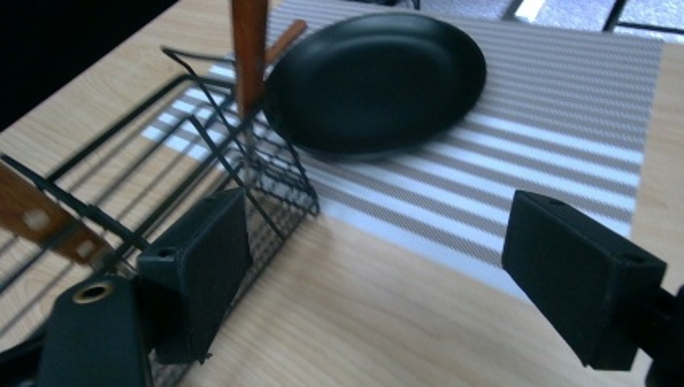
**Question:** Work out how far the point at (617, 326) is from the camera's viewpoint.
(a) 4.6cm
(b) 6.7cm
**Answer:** (b)

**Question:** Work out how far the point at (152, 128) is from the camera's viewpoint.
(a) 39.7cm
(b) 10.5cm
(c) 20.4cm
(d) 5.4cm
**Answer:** (a)

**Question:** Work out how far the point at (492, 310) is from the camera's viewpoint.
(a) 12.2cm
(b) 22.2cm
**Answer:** (b)

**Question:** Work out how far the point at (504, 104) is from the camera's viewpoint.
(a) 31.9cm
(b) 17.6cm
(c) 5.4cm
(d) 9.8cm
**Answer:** (a)

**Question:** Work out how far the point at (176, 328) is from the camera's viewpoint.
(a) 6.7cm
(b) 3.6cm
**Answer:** (a)

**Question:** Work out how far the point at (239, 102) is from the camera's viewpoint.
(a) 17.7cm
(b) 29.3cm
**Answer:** (a)

